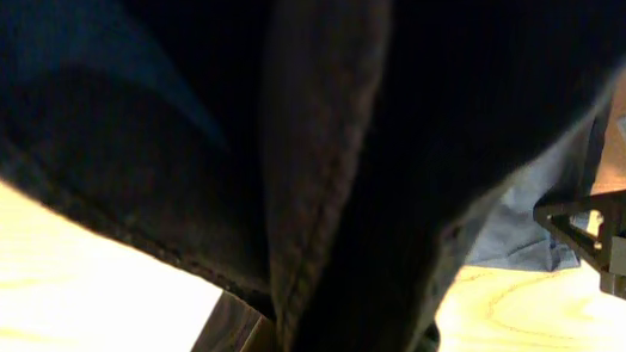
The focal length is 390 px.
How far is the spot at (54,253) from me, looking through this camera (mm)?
318 mm
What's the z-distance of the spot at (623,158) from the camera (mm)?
354 mm
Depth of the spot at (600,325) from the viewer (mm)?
409 mm
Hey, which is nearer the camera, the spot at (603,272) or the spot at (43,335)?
the spot at (603,272)
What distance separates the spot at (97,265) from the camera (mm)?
325 mm
